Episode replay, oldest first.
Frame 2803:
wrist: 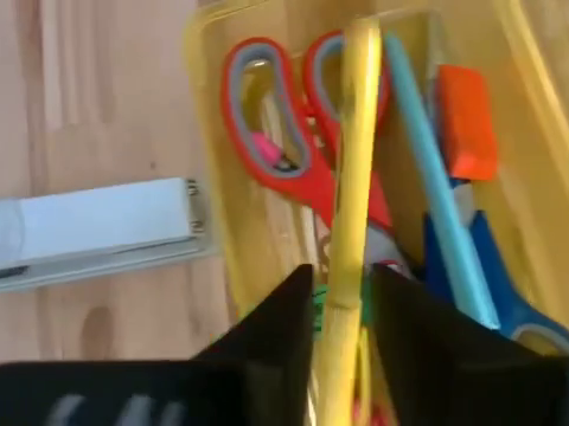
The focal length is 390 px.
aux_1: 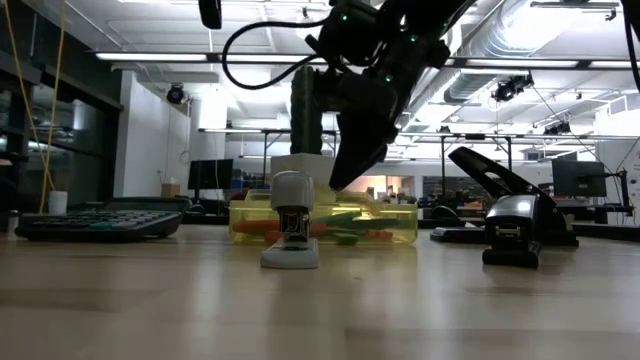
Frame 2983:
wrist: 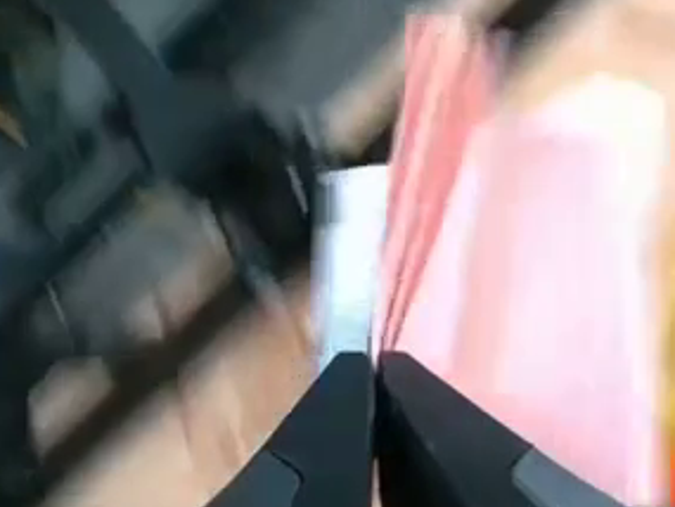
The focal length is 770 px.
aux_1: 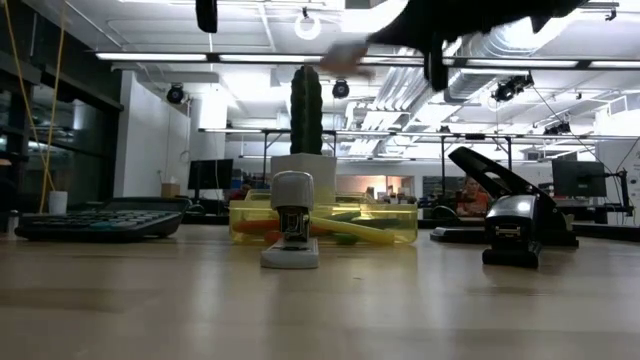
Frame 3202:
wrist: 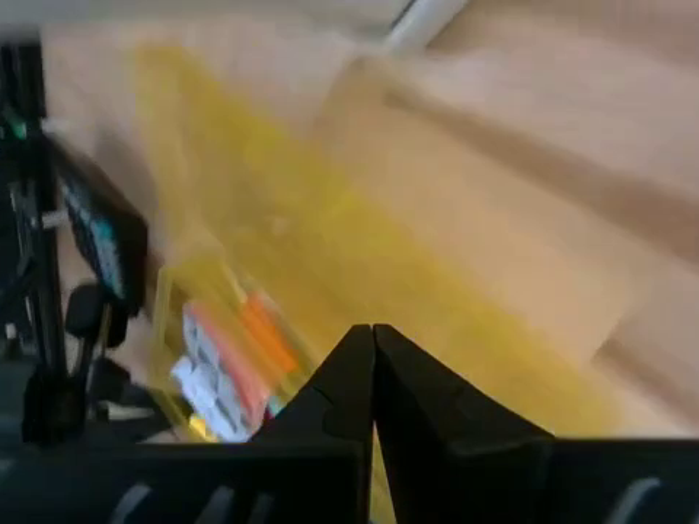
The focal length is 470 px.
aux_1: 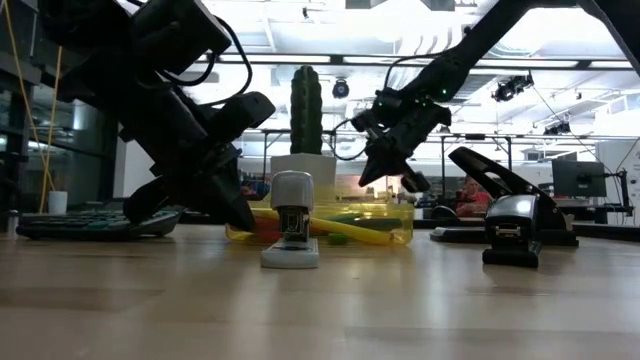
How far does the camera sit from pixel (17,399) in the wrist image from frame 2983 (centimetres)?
The range from the camera to pixel (17,399) in the wrist image from frame 2983 is 62.0cm.

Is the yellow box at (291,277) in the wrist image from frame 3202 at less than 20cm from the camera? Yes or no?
no

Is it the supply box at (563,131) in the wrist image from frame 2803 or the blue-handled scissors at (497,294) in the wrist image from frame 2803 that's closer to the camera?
Checking the supply box at (563,131) in the wrist image from frame 2803 against the blue-handled scissors at (497,294) in the wrist image from frame 2803, the one with less depth is the blue-handled scissors.

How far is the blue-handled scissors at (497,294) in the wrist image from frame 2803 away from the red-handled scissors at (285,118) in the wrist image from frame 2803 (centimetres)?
The blue-handled scissors at (497,294) in the wrist image from frame 2803 and the red-handled scissors at (285,118) in the wrist image from frame 2803 sit about 10.6cm from each other.

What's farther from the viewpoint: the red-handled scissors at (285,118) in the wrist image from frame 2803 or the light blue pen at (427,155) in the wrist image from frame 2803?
Comparing the red-handled scissors at (285,118) in the wrist image from frame 2803 with the light blue pen at (427,155) in the wrist image from frame 2803, the object at greater depth is the red-handled scissors.

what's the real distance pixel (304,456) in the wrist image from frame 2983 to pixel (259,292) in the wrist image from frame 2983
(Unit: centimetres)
The 3D distance between pixel (304,456) in the wrist image from frame 2983 and pixel (259,292) in the wrist image from frame 2983 comes to 60.4cm.

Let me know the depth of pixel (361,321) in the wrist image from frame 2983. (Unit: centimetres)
Pixel (361,321) in the wrist image from frame 2983 has a depth from the camera of 11.5cm.

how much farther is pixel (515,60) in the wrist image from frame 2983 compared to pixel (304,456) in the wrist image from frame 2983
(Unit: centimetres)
The distance from the camera to pixel (515,60) in the wrist image from frame 2983 exceeds that to pixel (304,456) in the wrist image from frame 2983 by 62.5cm.

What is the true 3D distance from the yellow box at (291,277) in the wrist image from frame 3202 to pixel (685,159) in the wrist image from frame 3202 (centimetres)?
The estimated distance from pixel (685,159) in the wrist image from frame 3202 to the yellow box at (291,277) in the wrist image from frame 3202 is 17.7cm.

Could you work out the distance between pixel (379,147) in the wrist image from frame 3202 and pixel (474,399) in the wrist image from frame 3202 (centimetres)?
Taking depth into account, pixel (379,147) in the wrist image from frame 3202 and pixel (474,399) in the wrist image from frame 3202 are 14.1cm apart.

